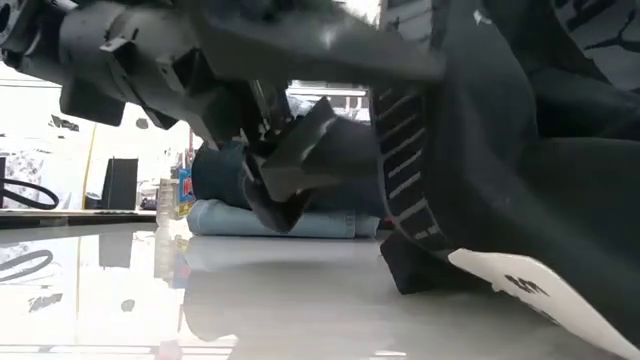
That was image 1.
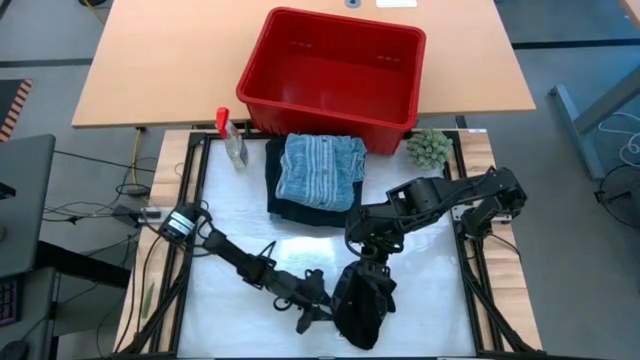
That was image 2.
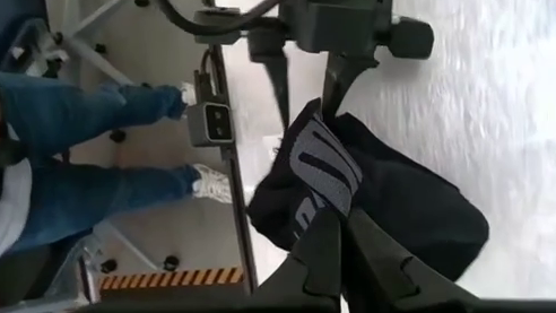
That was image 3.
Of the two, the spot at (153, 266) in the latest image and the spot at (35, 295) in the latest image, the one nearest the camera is the spot at (35, 295) in the latest image.
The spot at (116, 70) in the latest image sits 158 cm from the camera.
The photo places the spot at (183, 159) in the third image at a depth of 150 cm.
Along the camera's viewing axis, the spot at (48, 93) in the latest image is 80 cm out.
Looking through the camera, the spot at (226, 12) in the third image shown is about 27 cm away.
